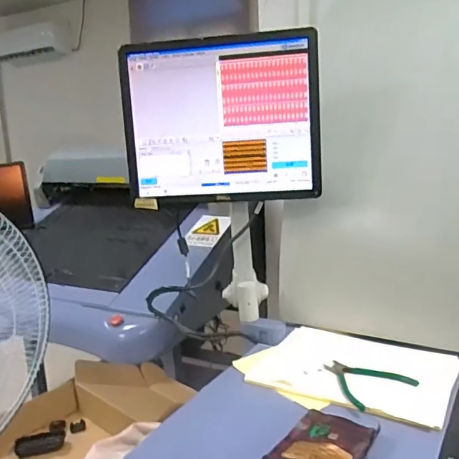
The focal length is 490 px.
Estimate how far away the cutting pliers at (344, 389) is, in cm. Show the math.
Edges: (323, 365), (418, 385)
Physical size across the line of sight ≈ 15.9 cm
Size in pixels = √((418 − 323)² + (385 − 365)²) = 97 px
Distance = focal length × physical size / size in pixels = 490 × 15.9 / 97 = 80.3 cm
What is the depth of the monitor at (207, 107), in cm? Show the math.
Edges: (122, 117), (320, 117)
Physical size across the line of sight ≈ 37.7 cm
Size in pixels = 320 − 122 = 198 px
Distance = focal length × physical size / size in pixels = 490 × 37.7 / 198 = 93.3 cm
